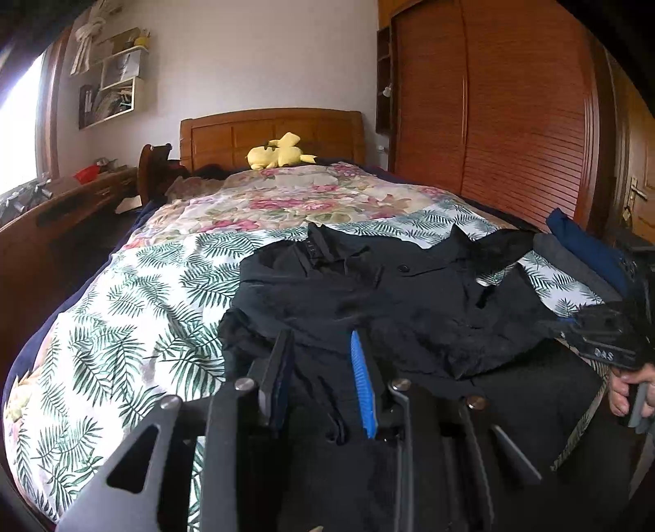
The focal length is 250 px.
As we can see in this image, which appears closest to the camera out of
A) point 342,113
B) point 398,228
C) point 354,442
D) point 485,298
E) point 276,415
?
point 276,415

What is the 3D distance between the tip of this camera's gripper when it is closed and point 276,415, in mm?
64

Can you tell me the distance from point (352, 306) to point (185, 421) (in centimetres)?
33.5

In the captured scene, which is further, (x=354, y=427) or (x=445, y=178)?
(x=445, y=178)

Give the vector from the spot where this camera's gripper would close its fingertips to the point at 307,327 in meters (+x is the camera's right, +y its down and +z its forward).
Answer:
(-0.022, 0.039, 0.194)

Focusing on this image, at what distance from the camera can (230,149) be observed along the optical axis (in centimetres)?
160.2

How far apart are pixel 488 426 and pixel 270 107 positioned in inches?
83.43

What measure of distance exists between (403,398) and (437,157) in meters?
1.506

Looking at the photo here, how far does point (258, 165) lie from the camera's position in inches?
60.78

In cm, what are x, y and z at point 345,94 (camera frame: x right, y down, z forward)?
(18.1, -149.0, 173.1)

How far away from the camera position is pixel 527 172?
709mm

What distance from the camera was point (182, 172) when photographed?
1.383m

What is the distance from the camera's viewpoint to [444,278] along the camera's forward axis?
456 mm

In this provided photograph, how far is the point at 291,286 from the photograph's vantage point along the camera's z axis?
41.1cm

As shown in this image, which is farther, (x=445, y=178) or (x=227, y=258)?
(x=445, y=178)

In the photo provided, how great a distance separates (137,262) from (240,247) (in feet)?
0.966

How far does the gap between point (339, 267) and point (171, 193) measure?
3.927ft

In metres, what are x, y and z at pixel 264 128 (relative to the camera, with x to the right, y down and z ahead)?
(-0.446, -1.073, 1.626)

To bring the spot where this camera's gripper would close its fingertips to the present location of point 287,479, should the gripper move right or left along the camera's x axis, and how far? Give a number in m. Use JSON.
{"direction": "left", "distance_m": 0.029}

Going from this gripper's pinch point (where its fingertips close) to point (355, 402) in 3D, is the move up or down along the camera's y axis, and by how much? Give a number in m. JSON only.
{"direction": "down", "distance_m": 0.097}

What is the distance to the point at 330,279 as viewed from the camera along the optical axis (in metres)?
0.463

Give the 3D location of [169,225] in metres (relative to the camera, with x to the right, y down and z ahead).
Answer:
(-0.574, -0.172, 0.796)

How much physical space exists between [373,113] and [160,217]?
1.901 meters

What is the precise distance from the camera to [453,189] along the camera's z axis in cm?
117.9

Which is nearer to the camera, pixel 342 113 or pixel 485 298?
pixel 485 298

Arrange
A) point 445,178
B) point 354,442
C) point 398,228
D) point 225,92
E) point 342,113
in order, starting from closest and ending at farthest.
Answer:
point 354,442 < point 398,228 < point 445,178 < point 225,92 < point 342,113

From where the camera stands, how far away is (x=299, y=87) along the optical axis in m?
1.610
